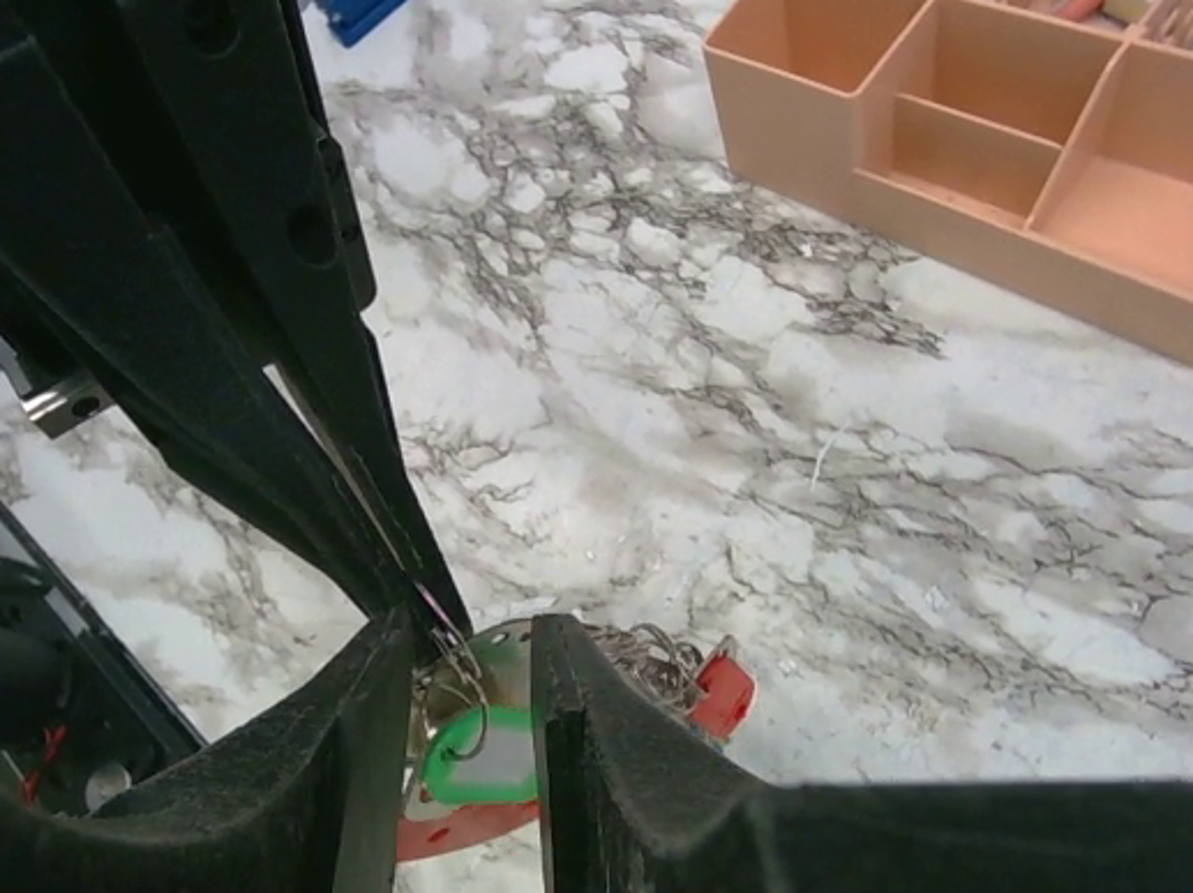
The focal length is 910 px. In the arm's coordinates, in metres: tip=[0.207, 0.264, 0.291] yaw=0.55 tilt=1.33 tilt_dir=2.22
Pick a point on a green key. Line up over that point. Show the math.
Green key: at (476, 758)
Where the gripper would land: (720, 812)
Offset right in the picture ≈ -0.014 m
Offset up in the picture ≈ -0.014 m (measured in the arm's xy plane; from this camera angle, the point appears above the landing spot)
Picture right, in the arm's axes = (cos(yaw), sin(yaw)) = (cos(0.55), sin(0.55)) = (0.853, 0.523)
Picture up, in the arm's axes = (-sin(yaw), cos(yaw)) = (-0.523, 0.853)
Move = offset right × picture right + offset up × picture up = -0.014 × (0.853, 0.523) + (-0.014) × (-0.523, 0.853) = (-0.005, -0.019) m
Target = tip + move = (0.207, 0.264) + (-0.005, -0.019) = (0.202, 0.245) m
Distance to move = √((-0.005)² + (-0.019)²) = 0.01965 m
Lined up before moving (within 0.02 m)? 0.01965 < 0.02, so yes
